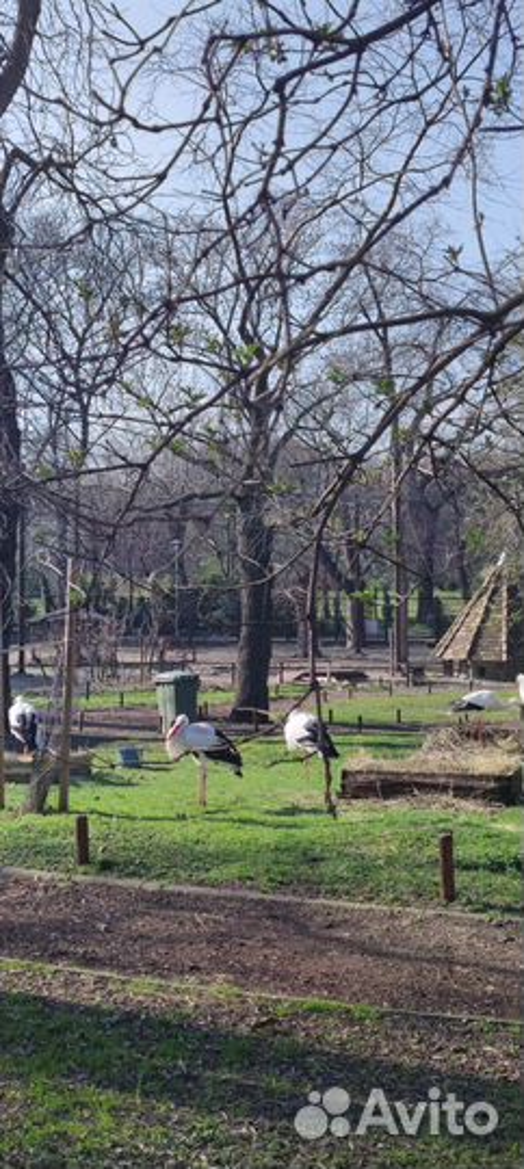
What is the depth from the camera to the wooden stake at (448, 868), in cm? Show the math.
Edges: (446, 831), (449, 904)
Physical size parallel to the image plane ≈ 39.3 cm
Apparent size = √((449 - 446)² + (904 - 831)²) = 73 px
Focal length ≈ 1380 px
Depth = focal length × physical size / apparent size = 1380 × 39.3 / 73 = 742.9 cm
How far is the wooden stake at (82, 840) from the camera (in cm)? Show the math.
Edges: (81, 814), (83, 866)
Physical size parallel to the image plane ≈ 32.8 cm
Apparent size = √((83 - 81)² + (866 - 814)²) = 52 px
Depth = focal length × physical size / apparent size = 1380 × 32.8 / 52 = 870.5 cm
